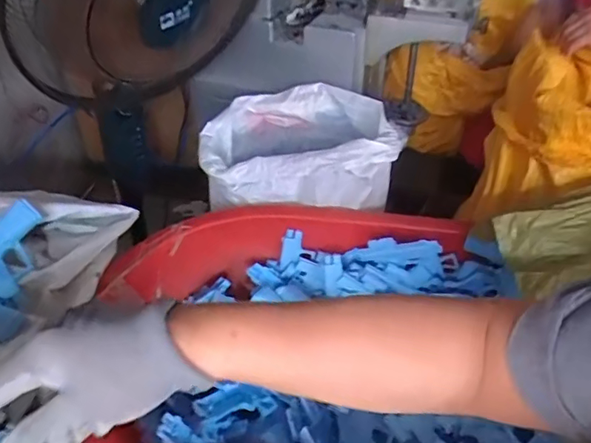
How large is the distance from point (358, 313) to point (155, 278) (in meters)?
0.605

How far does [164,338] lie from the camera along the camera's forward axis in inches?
11.15

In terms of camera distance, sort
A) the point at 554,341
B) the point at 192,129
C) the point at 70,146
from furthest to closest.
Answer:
the point at 70,146
the point at 192,129
the point at 554,341

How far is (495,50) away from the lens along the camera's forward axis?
5.011ft

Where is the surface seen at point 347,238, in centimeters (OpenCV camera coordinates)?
(9.5, 3.0, 93.0)

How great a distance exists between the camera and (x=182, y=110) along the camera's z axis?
4.579 feet

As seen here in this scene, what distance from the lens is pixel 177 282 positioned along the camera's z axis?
0.911 meters

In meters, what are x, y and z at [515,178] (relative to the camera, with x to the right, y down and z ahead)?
(0.418, -0.082, 0.973)

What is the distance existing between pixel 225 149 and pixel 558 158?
0.622 meters

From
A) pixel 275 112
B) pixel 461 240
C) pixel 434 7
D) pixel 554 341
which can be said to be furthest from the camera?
pixel 275 112

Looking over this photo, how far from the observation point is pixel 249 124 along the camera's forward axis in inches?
46.11

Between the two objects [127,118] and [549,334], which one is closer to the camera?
[549,334]

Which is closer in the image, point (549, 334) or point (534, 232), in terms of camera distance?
point (549, 334)

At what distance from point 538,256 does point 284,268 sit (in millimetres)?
422

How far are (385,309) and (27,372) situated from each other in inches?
8.54

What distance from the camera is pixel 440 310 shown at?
1.161 ft

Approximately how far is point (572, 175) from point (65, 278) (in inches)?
31.86

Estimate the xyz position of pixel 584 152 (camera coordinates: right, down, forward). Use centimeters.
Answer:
(45.5, -10.9, 80.6)

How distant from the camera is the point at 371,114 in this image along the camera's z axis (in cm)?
105.1

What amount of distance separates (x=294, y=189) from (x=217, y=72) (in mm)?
494

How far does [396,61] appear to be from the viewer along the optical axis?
4.266ft

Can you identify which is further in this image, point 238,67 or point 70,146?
point 70,146

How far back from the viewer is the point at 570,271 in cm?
69.0
